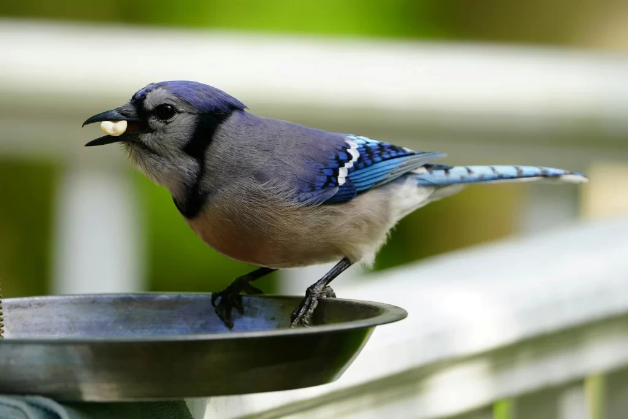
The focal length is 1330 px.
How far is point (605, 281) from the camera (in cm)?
74.5
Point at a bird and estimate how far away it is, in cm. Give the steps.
Pixel: (283, 182)
Endpoints: (86, 145), (580, 182)
Size in the image = √((580 - 86)² + (182 - 145)²) = 495 px
Real size ≈ 24.5 cm
Depth = focal length · real size / size in the image = 1330 · 24.5 / 495 = 65.8 cm
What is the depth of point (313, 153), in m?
0.71
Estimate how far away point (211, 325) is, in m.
0.61
